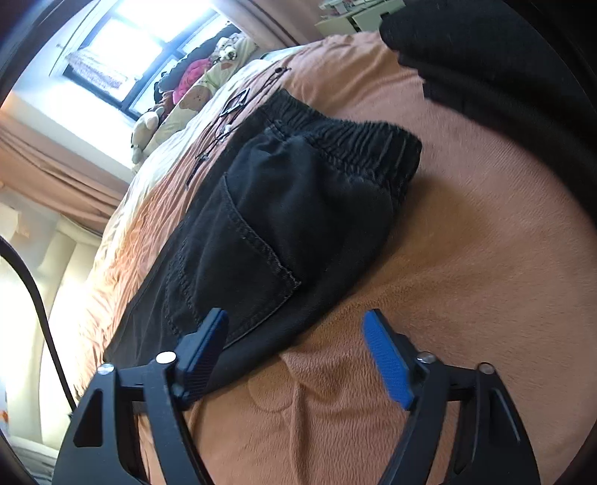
Question: which of the point at (318, 97) and the point at (315, 167) does the camera see from farther away
Answer: point at (318, 97)

Question: what's the real distance the bed at (485, 262) to the point at (315, 167)
I need it in inches. Number only.
Answer: 5.2

Question: camera to the point at (467, 353) distance pls
I need it in inches. Number only.
Answer: 3.5

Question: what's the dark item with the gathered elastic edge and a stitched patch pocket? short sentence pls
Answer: It's a pair of black pants with an elastic waistband.

Question: am i right that the pants at (283, 209) is further from camera than the bed at (485, 262)
Answer: yes

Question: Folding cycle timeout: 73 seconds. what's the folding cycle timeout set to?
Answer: 73 seconds

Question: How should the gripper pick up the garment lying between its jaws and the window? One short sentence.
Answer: Pinch a fold of the fabric near the waistband and lift slowly so it doesn't drag the bedding along.

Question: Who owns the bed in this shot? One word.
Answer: Unknown

